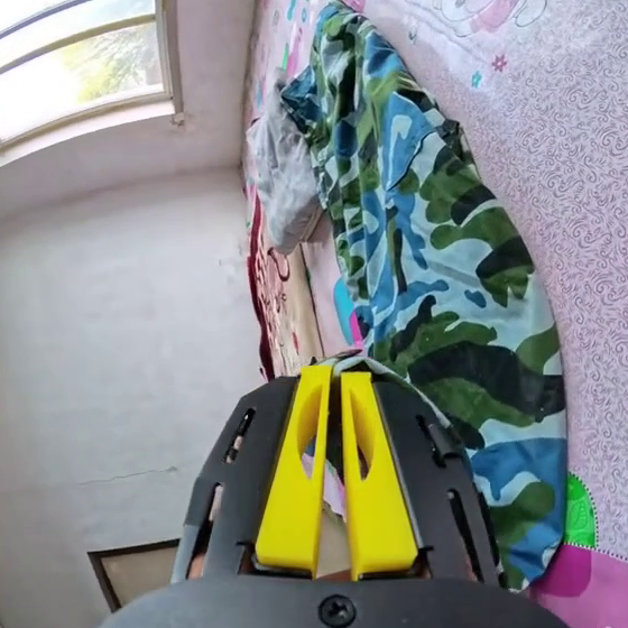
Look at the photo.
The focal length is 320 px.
1. Range to the spot at [574, 262]? No need to be exact.
roughly 8 inches
2. Is the spot at [286, 286] more than 80 inches from where the picture was taken?
nope
3. Camera-to-spot at [450, 384] range? No need to be exact.
roughly 14 inches
